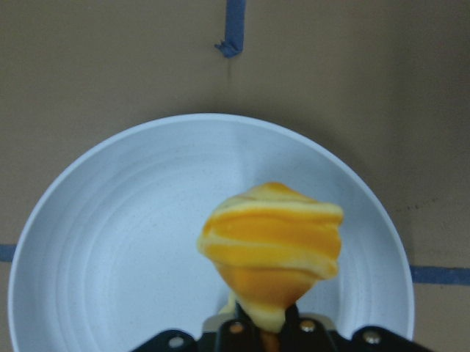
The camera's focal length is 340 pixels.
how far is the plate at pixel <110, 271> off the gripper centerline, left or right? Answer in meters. From here, 0.084 m to the left.
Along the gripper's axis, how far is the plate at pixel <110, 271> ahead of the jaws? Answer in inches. 1.3 in forward.
